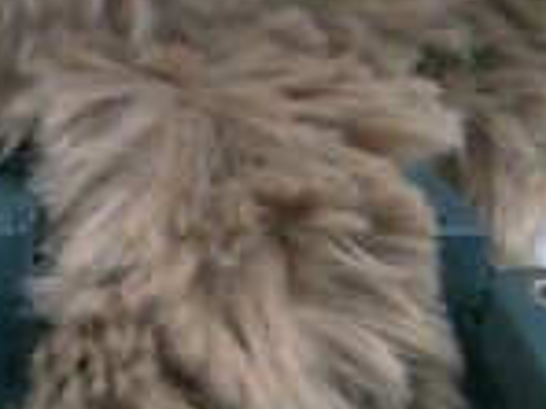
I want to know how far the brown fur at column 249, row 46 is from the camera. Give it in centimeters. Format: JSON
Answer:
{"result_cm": 8}
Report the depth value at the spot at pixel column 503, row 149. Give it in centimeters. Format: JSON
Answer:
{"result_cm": 9}
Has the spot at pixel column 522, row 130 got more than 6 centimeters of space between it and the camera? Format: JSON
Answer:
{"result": true}
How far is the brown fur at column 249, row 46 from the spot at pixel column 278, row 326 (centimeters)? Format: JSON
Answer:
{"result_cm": 3}
